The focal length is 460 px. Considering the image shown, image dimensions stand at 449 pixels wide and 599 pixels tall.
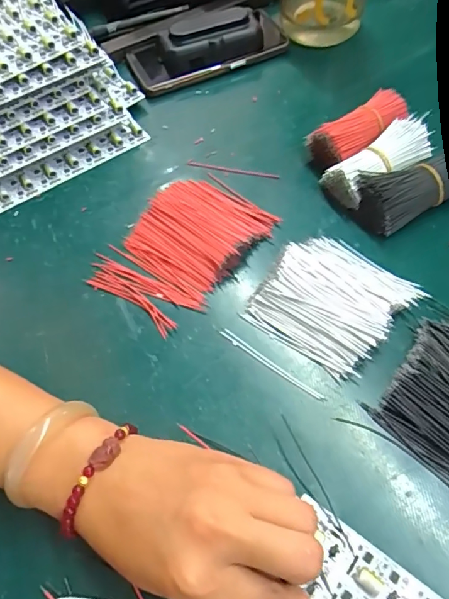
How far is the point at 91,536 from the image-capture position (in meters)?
0.225

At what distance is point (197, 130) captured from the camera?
0.432m

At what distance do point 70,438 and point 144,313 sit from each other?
0.378ft

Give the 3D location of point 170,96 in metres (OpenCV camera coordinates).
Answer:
(-0.054, -0.204, 0.462)

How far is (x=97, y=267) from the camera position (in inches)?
14.11

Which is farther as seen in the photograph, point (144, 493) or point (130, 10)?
point (130, 10)

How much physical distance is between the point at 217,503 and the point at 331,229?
0.236 m

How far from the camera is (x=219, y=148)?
0.419 m

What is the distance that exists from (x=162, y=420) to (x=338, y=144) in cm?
25.5

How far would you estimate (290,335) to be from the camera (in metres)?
0.317

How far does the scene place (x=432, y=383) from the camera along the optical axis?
0.926ft

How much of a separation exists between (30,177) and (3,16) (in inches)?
6.19

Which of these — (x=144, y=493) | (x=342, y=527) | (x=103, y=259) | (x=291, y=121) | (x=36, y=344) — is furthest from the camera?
(x=291, y=121)

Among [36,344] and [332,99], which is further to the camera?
[332,99]

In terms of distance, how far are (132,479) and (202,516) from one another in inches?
1.84

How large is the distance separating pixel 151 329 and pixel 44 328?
0.260 ft

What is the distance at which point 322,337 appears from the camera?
309mm

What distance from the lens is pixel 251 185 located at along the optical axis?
393 mm

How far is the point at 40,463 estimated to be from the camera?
23.3 cm

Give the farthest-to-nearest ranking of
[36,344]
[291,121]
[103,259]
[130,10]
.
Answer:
[130,10] → [291,121] → [103,259] → [36,344]

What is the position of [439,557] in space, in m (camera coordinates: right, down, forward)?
(0.117, 0.140, 0.249)

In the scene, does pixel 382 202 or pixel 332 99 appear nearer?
pixel 382 202

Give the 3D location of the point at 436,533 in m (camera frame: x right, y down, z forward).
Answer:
(0.118, 0.130, 0.255)
